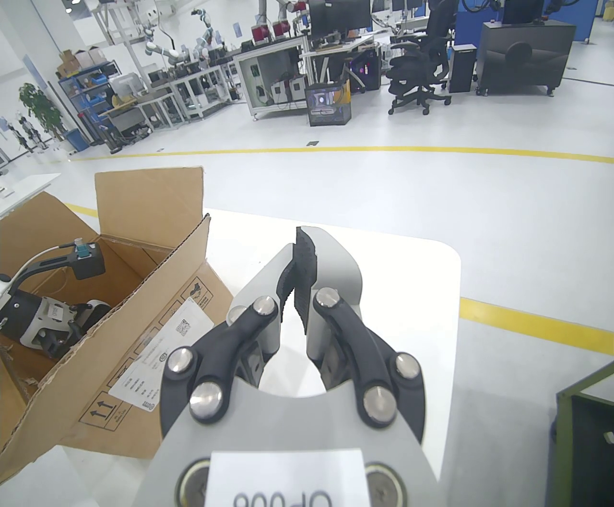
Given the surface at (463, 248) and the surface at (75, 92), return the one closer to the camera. The surface at (463, 248) is closer.
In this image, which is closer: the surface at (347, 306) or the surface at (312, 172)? The surface at (347, 306) is closest.
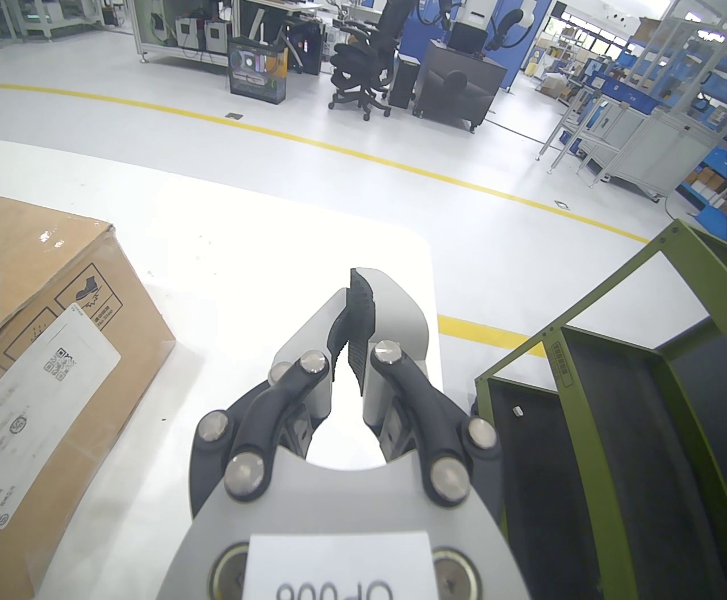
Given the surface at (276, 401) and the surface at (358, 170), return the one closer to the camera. The surface at (276, 401) is closer.
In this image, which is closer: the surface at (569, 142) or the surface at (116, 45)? The surface at (569, 142) is closest.
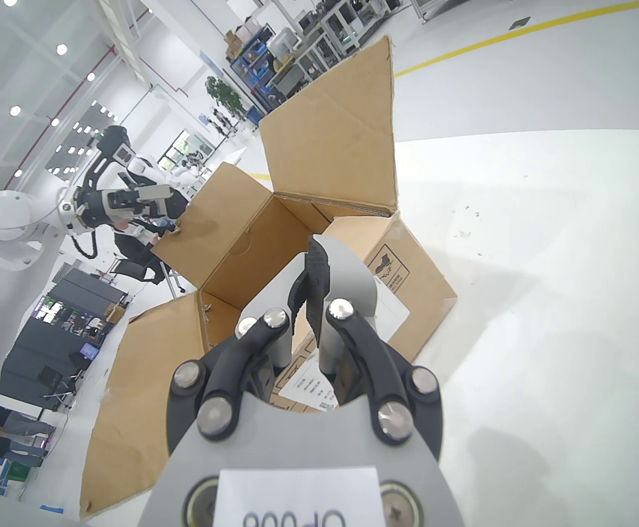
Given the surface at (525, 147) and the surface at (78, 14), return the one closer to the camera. The surface at (525, 147) is closer.
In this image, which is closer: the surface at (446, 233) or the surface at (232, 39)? The surface at (446, 233) is closest.
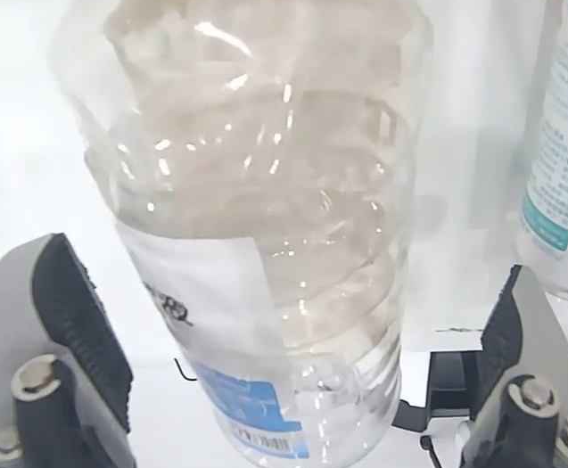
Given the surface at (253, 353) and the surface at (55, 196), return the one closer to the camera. The surface at (253, 353) is closer.
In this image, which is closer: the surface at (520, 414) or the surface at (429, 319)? The surface at (520, 414) is closest.
